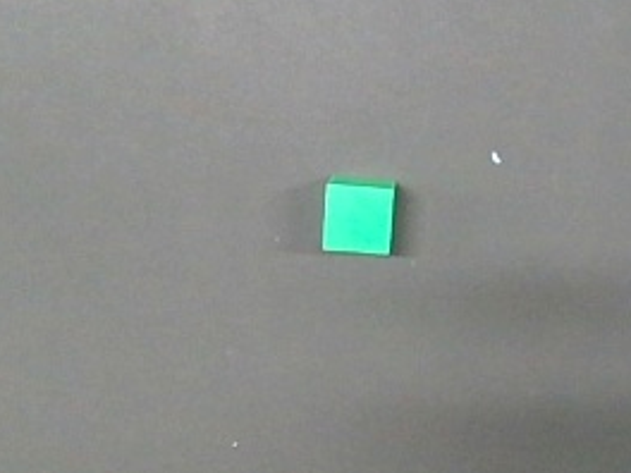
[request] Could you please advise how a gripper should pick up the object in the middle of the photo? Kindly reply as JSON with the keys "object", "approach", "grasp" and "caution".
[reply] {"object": "green cube", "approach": "from directly above", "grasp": "close the jaws on two opposite side faces", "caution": "line the jaws up with the faces so the cube does not twist"}
[request] Can you tell how far the green cube at pixel <359, 218> is from the camera?
[reply] About 49.0 centimeters
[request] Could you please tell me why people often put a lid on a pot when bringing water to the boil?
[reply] A lid keeps heat and steam in, so the water boils sooner and less energy is used.
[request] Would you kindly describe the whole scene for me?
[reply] A single bright green cube sits near the middle of a plain grey surface, seen from above. There are a couple of tiny white specks on the surface, and soft shadows fall beside the cube and towards the lower right.
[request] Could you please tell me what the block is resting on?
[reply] The block is resting on a plain grey surface.
